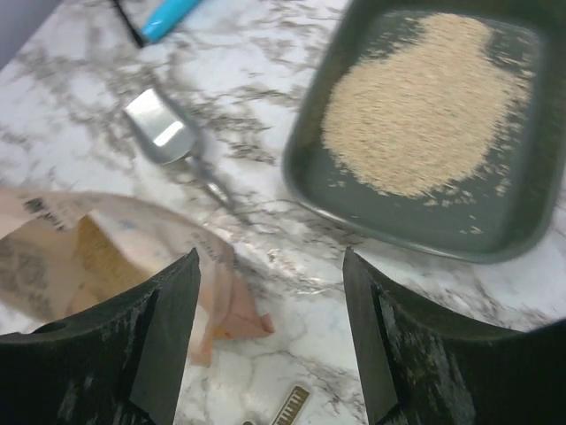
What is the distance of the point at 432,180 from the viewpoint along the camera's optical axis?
1.271 ft

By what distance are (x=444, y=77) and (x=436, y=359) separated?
0.449m

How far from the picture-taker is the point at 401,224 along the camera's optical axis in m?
0.381

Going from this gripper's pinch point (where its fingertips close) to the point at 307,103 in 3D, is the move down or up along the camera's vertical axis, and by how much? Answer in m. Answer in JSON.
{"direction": "up", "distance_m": 0.146}

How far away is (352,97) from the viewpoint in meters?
0.440

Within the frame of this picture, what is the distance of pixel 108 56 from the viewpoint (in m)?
0.567

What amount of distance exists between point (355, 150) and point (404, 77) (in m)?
0.121

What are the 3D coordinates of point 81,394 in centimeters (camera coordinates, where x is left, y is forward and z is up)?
(3.7, 6.3, -3.3)

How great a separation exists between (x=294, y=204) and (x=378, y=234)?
11.8 centimetres

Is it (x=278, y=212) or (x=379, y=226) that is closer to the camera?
(x=379, y=226)

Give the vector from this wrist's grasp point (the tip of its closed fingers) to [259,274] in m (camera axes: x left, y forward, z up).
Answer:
(0.023, 0.248, -0.048)

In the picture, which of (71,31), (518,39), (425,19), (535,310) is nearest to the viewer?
(535,310)

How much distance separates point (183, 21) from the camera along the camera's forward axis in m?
0.559

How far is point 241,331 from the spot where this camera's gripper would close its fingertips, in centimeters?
23.9

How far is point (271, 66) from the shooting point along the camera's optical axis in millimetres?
493

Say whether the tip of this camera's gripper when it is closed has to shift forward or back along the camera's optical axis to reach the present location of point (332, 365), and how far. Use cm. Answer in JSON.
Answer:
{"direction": "forward", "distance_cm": 20.2}

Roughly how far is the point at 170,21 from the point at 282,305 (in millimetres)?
470

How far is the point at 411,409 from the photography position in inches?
2.98

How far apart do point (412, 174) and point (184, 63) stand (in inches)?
14.85

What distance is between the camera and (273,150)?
0.447 metres

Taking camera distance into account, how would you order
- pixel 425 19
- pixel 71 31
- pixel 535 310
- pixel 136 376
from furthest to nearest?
pixel 71 31
pixel 425 19
pixel 535 310
pixel 136 376

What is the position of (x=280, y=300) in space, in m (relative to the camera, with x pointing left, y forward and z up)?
(0.005, 0.383, -0.095)

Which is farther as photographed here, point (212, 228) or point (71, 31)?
point (71, 31)

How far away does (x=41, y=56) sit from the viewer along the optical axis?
23.64 inches

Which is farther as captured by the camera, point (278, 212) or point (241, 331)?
point (278, 212)

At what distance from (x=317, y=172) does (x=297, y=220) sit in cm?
6.2

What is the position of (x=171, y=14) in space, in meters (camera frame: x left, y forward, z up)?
(0.179, 0.537, 0.312)
